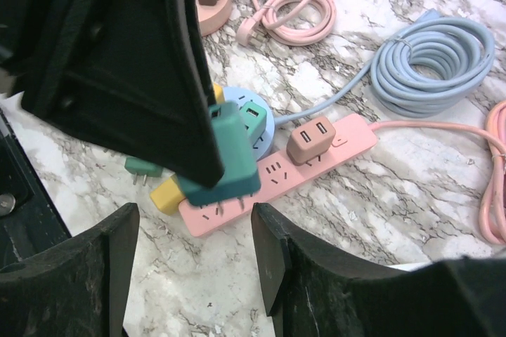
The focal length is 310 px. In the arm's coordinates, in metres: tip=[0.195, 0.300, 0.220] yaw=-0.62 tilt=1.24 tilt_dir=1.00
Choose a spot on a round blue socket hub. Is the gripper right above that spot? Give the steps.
Round blue socket hub: at (231, 91)
Spot straight below the gripper: (200, 213)
Error right in the picture ~ 0.012 m
Error up in the picture ~ 0.187 m
Picture right, in the arm's axes = (cos(yaw), sin(yaw)) = (cos(-0.62), sin(-0.62)) = (0.814, -0.581)
Picture up, in the arm's axes = (-sin(yaw), cos(yaw)) = (0.581, 0.814)
Move = error right * picture right + error up * picture up = 0.012 * (0.814, -0.581) + 0.187 * (0.581, 0.814) = (0.118, 0.145) m
New position = tip + move = (0.195, 0.300) + (0.118, 0.145) = (0.313, 0.445) m
Length of the move = sqrt(0.118**2 + 0.145**2) = 0.187 m
Lined up (within 0.02 m)? 0.187 >= 0.02, so no
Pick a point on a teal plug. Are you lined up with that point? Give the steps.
Teal plug: at (237, 184)
Spot straight below the gripper: (200, 213)
Error right in the picture ~ 0.021 m
Error up in the picture ~ 0.012 m
Picture right, in the arm's axes = (cos(yaw), sin(yaw)) = (cos(-0.62), sin(-0.62)) = (0.814, -0.581)
Picture up, in the arm's axes = (-sin(yaw), cos(yaw)) = (0.581, 0.814)
Move = error right * picture right + error up * picture up = 0.021 * (0.814, -0.581) + 0.012 * (0.581, 0.814) = (0.024, -0.002) m
New position = tip + move = (0.195, 0.300) + (0.024, -0.002) = (0.219, 0.298) m
Length of the move = sqrt(0.024**2 + (-0.002)**2) = 0.024 m
Lined up (within 0.02 m)? 0.024 >= 0.02, so no
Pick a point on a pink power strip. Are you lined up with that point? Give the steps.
Pink power strip: at (283, 175)
Spot straight below the gripper: (200, 213)
Error right in the picture ~ 0.064 m
Error up in the picture ~ 0.075 m
Picture right, in the arm's axes = (cos(yaw), sin(yaw)) = (cos(-0.62), sin(-0.62)) = (0.814, -0.581)
Picture up, in the arm's axes = (-sin(yaw), cos(yaw)) = (0.581, 0.814)
Move = error right * picture right + error up * picture up = 0.064 * (0.814, -0.581) + 0.075 * (0.581, 0.814) = (0.096, 0.024) m
New position = tip + move = (0.195, 0.300) + (0.096, 0.024) = (0.291, 0.324) m
Length of the move = sqrt(0.096**2 + 0.024**2) = 0.099 m
Lined up (within 0.02 m)? 0.099 >= 0.02, so no
